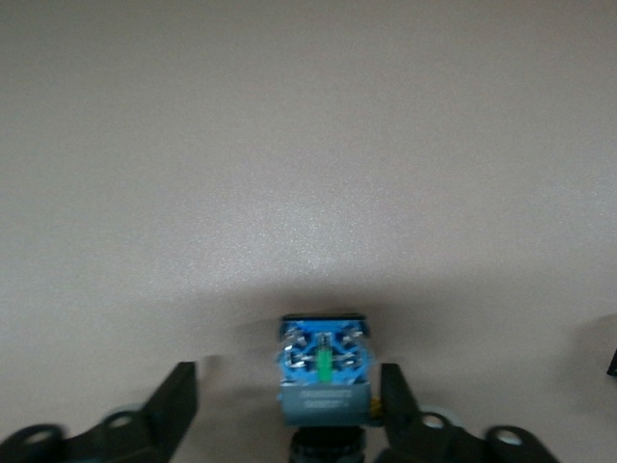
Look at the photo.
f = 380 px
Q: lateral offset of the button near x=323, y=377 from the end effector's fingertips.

right by 0.015 meters

